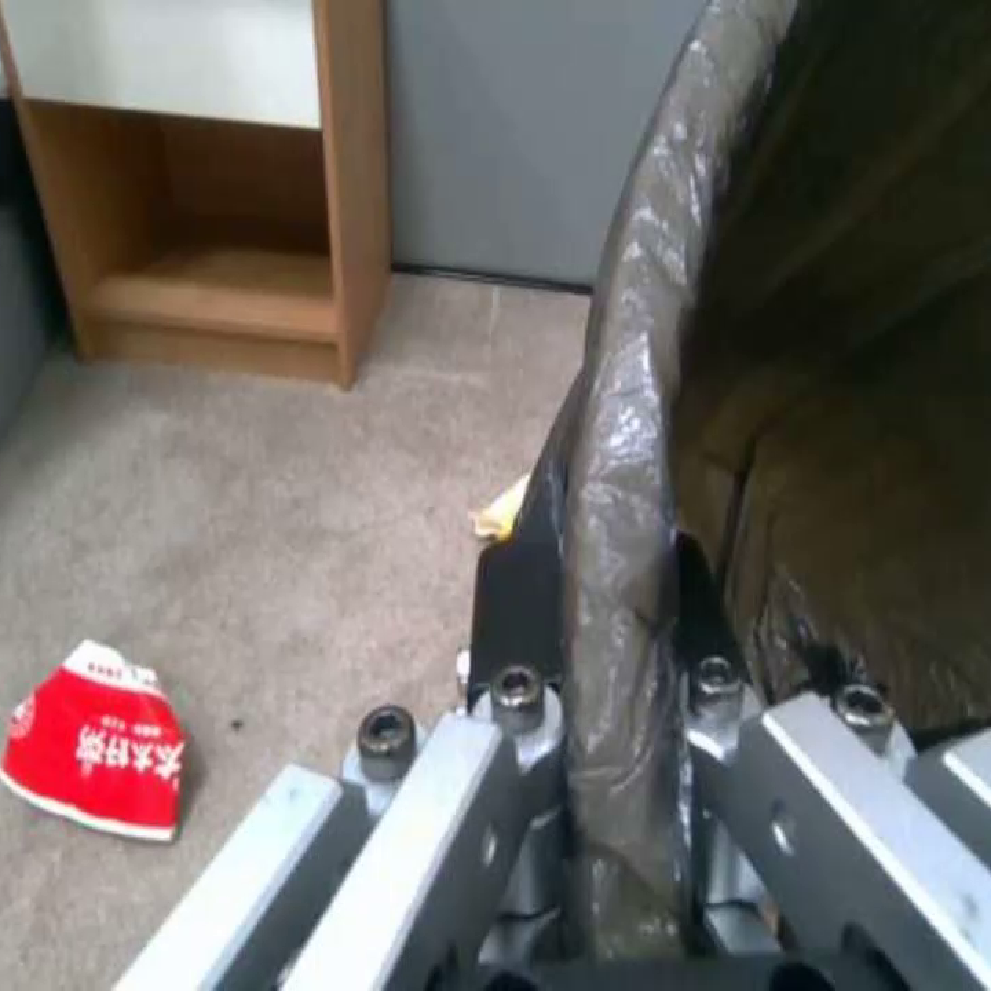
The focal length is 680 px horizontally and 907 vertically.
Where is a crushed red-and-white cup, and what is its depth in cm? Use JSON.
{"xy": [99, 757], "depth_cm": 55.3}
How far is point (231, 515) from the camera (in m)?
0.802
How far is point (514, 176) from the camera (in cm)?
113.8
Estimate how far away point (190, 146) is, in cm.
115.0
